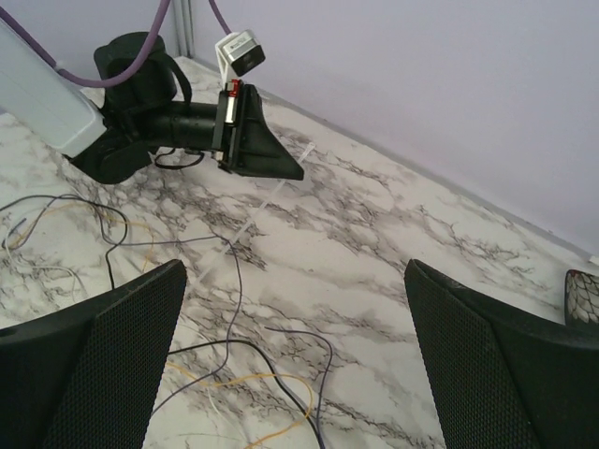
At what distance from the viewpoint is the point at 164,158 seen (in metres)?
0.570

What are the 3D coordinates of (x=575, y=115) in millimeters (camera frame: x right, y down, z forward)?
(355, -144, 471)

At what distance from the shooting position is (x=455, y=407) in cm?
10.5

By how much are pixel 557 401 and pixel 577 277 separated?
491mm

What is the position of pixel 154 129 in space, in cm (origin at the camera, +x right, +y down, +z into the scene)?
(-16.7, -11.0, 41.7)

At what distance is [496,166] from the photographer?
57.0 centimetres

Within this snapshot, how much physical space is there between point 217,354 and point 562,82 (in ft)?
1.728

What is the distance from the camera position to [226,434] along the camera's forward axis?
31.8 centimetres

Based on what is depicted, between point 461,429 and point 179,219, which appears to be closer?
point 461,429

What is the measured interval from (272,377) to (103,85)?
0.329m

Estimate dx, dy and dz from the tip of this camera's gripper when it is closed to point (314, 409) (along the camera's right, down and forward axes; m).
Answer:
(0.017, 0.152, 0.191)

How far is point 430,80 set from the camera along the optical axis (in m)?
0.563

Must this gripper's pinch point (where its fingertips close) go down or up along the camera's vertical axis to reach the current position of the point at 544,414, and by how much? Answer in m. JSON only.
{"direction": "down", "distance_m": 0.017}

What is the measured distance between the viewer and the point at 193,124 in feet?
1.360

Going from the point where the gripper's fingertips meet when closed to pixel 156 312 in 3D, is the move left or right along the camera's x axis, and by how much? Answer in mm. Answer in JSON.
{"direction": "left", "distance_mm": 42}

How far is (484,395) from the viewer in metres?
0.088

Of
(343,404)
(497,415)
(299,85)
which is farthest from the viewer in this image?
(299,85)

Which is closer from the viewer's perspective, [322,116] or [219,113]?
[219,113]

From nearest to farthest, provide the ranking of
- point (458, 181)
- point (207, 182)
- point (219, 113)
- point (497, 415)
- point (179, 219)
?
1. point (497, 415)
2. point (219, 113)
3. point (179, 219)
4. point (207, 182)
5. point (458, 181)

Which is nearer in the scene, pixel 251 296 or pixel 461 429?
pixel 461 429

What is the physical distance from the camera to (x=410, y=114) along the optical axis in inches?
24.22

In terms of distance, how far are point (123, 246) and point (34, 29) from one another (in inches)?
18.42

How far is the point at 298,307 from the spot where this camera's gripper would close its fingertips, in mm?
273

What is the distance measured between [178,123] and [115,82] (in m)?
0.077

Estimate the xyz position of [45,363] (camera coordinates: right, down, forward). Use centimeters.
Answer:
(-4.8, 2.6, 6.9)

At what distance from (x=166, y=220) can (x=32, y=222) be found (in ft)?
0.535

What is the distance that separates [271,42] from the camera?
2.347ft
